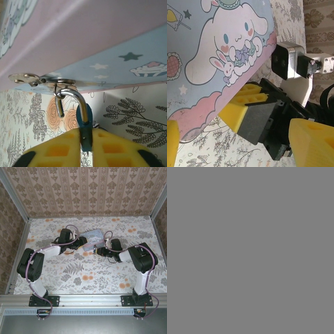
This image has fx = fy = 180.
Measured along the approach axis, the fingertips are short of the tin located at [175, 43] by 28 mm.
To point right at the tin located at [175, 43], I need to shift 34 mm left and 37 mm up.
